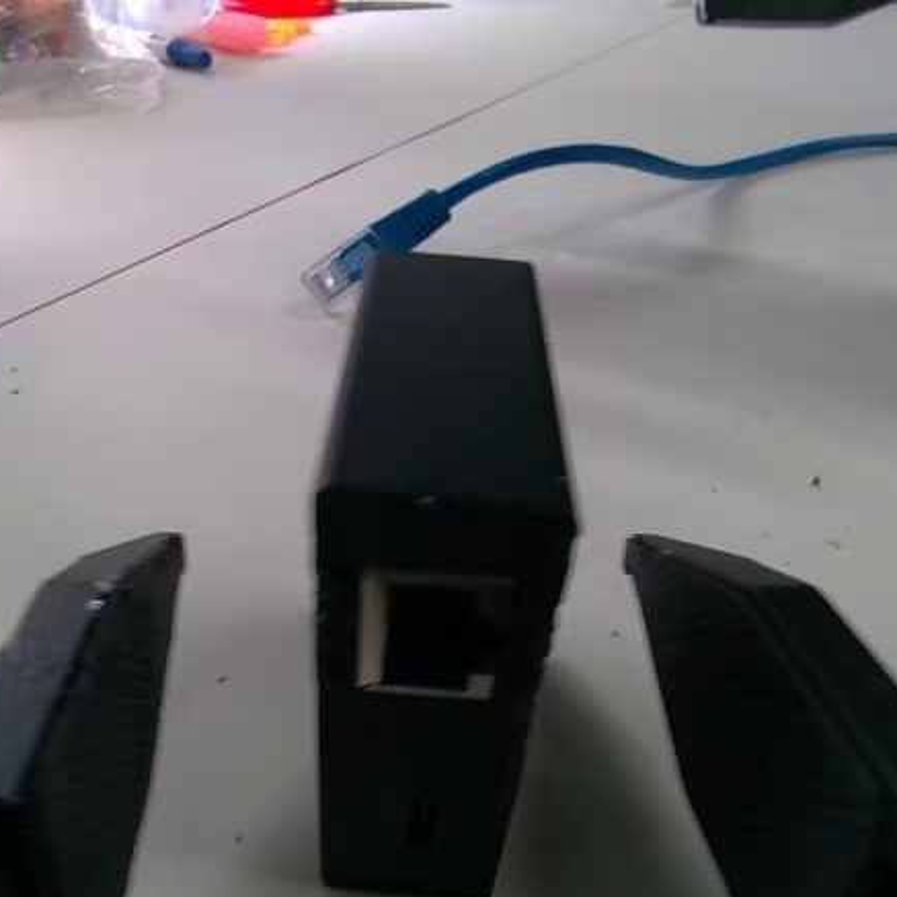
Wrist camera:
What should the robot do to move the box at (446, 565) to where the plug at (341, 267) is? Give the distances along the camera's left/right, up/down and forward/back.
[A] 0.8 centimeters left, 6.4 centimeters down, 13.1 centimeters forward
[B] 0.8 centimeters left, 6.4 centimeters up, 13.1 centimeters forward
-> [B] 0.8 centimeters left, 6.4 centimeters up, 13.1 centimeters forward
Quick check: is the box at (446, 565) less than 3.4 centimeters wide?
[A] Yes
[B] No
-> [A] Yes
